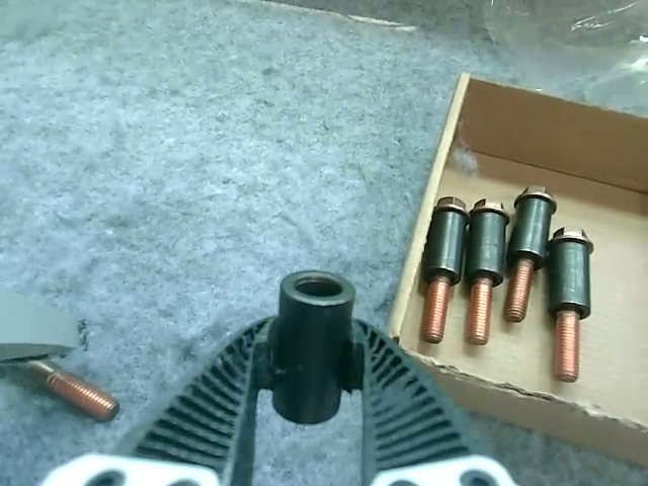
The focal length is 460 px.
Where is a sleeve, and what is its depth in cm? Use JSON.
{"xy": [315, 320], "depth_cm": 11.1}
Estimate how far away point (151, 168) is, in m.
0.256
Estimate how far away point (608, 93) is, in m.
0.297
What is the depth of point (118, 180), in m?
0.251
